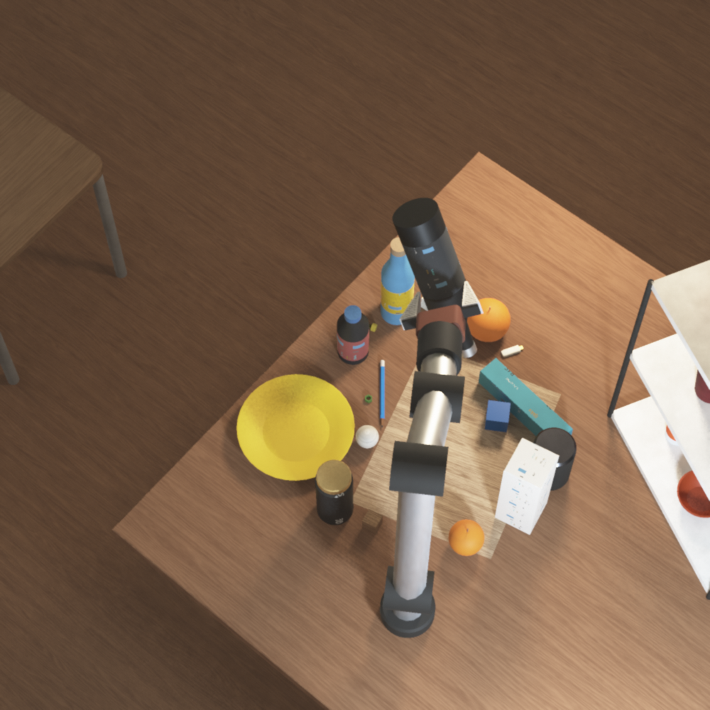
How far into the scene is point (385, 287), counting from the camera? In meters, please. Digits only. 2.86
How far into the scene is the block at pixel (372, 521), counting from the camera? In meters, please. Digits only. 2.74
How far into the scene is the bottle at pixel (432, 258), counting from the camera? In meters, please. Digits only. 2.53
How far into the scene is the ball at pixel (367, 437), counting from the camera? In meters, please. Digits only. 2.81
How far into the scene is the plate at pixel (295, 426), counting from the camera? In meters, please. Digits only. 2.86
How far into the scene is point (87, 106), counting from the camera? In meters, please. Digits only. 4.20
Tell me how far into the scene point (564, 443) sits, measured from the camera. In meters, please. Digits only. 2.72
